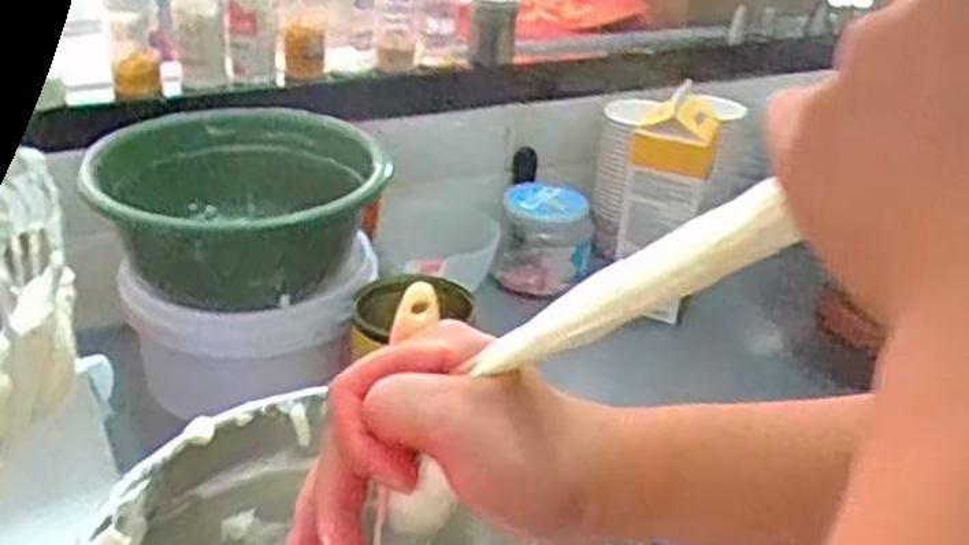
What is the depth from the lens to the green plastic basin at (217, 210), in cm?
78.6
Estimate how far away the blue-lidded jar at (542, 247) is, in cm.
103.3
